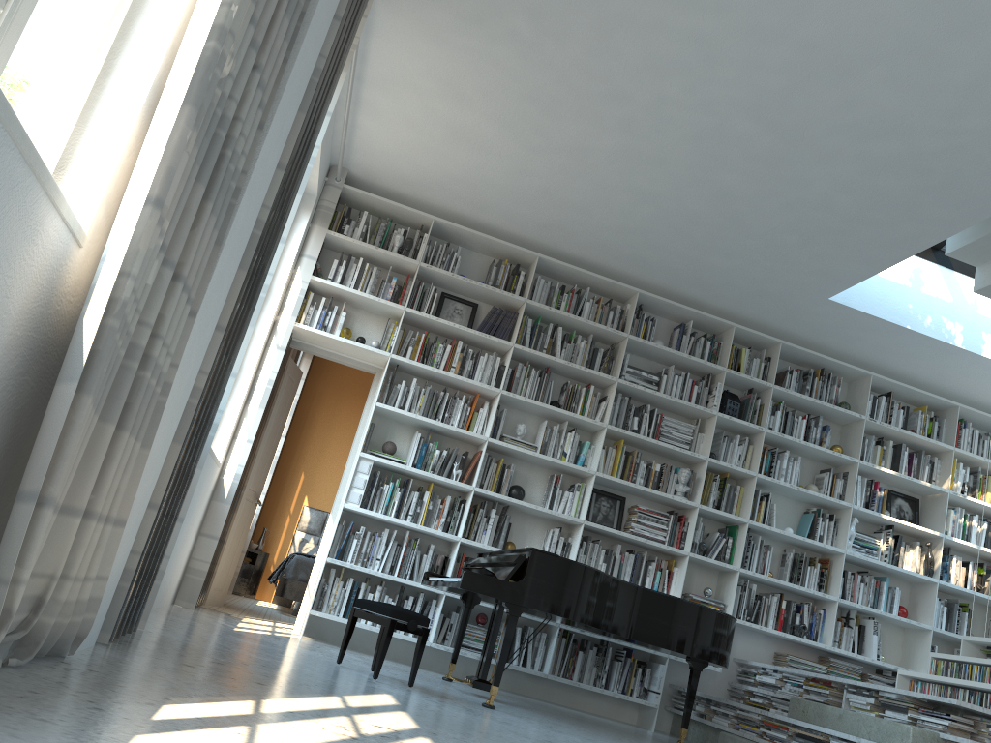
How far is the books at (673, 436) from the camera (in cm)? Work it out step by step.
Opposite edges: (658, 436), (692, 436)
Real span ≈ 26.8 cm
Span in the image = 692 − 658 = 34 px
Focal length ≈ 860 px
Distance = focal length × real span / span in the image = 860 × 26.8 / 34 = 677.9 cm
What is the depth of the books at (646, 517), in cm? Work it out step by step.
Opposite edges: (628, 511), (670, 519)
Real span ≈ 32.5 cm
Span in the image = √((670 − 628)² + (519 − 511)²) = 43 px
Distance = focal length × real span / span in the image = 860 × 32.5 / 43 = 650.0 cm
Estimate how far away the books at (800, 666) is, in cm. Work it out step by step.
Opposite edges: (775, 658), (827, 669)
Real span ≈ 40.7 cm
Span in the image = √((827 − 775)² + (669 − 658)²) = 53 px
Distance = focal length × real span / span in the image = 860 × 40.7 / 53 = 660.4 cm
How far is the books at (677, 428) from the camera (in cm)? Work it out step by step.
Opposite edges: (661, 426), (693, 431)
Real span ≈ 25.7 cm
Span in the image = √((693 − 661)² + (431 − 426)²) = 32 px
Distance = focal length × real span / span in the image = 860 × 25.7 / 32 = 690.7 cm
